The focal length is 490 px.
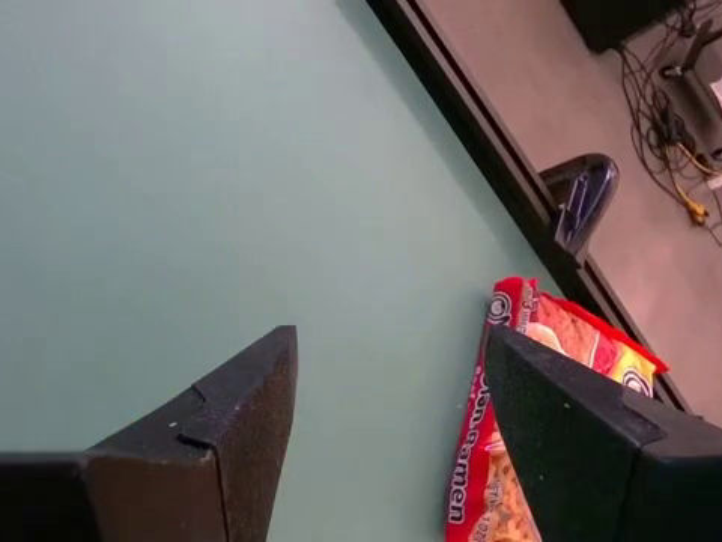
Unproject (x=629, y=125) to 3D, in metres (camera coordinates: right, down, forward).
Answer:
(1.225, -0.662, 2.231)

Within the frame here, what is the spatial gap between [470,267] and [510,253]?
1.33 inches

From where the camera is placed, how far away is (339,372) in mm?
199

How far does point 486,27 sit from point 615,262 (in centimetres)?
102.5

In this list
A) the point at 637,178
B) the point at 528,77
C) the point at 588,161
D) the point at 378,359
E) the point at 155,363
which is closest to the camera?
the point at 155,363

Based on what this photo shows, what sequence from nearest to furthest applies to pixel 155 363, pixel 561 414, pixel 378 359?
pixel 561 414, pixel 155 363, pixel 378 359

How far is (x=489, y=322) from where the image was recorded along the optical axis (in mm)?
244

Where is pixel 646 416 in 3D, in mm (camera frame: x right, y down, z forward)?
(39, 20, 67)

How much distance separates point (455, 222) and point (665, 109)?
2782 mm

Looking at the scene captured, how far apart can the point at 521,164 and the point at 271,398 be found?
0.780 feet

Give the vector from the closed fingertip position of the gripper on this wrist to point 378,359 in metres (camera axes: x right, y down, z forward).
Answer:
(-0.003, 0.019, 0.101)

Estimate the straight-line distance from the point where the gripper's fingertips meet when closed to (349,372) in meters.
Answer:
0.096

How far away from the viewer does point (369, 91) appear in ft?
0.810

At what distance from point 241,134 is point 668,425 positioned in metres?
0.182

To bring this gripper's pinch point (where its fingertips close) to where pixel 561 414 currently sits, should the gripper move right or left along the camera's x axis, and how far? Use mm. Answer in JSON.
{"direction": "right", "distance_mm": 21}

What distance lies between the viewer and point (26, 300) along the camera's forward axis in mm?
149

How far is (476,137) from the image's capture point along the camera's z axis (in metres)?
0.275

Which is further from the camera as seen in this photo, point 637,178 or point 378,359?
point 637,178

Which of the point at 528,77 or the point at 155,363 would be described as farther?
the point at 528,77

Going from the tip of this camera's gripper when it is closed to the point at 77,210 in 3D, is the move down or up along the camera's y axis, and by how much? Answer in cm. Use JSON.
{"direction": "up", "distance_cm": 3.9}

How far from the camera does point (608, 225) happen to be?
6.415 ft

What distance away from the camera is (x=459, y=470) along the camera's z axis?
0.211 metres

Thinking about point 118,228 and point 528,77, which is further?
point 528,77

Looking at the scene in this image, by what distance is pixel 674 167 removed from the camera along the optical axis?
2.384m

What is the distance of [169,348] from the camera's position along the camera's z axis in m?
0.167

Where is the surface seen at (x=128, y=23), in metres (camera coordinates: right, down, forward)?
(-0.090, -0.096, 0.190)

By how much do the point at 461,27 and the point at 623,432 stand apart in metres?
1.927
